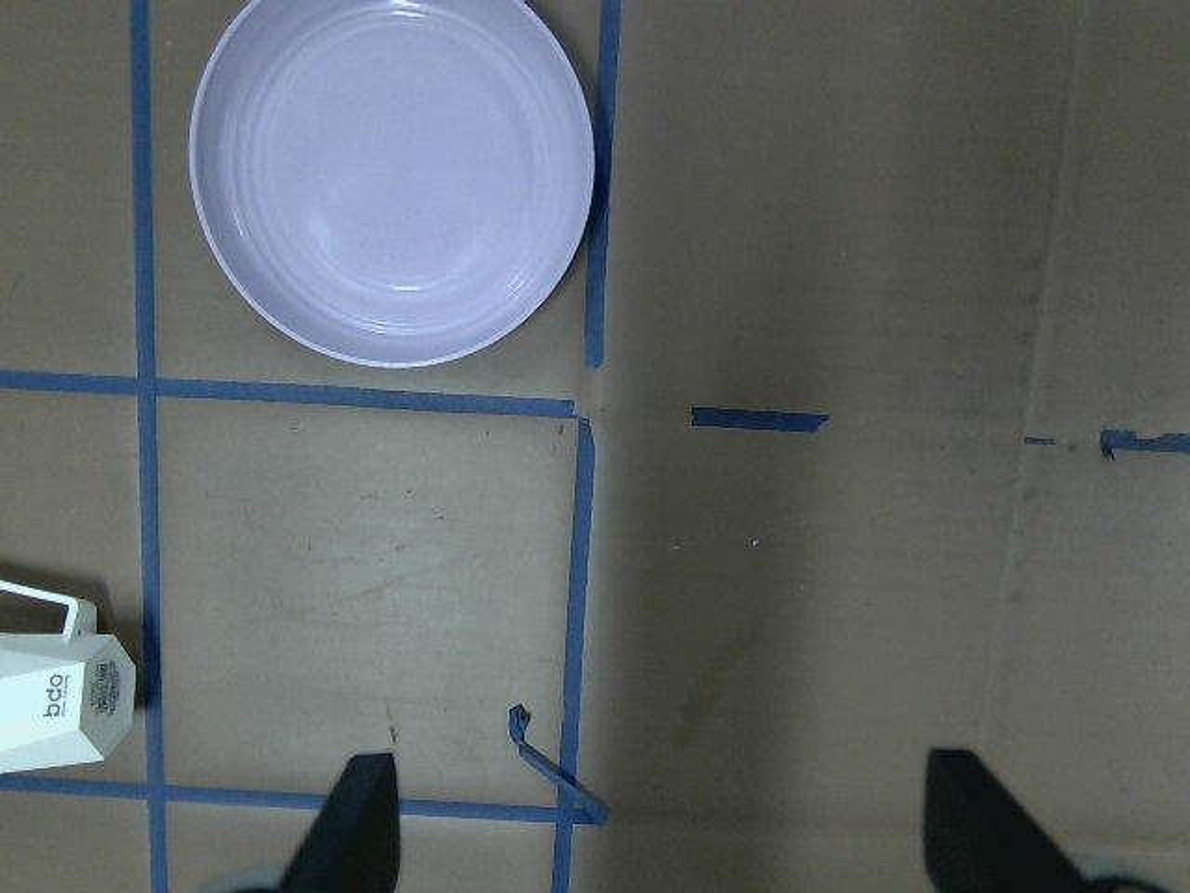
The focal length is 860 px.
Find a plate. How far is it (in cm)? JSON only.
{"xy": [395, 157], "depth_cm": 44.3}
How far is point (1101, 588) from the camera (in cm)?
48.3
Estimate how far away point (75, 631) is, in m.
0.46
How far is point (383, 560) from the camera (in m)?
0.48
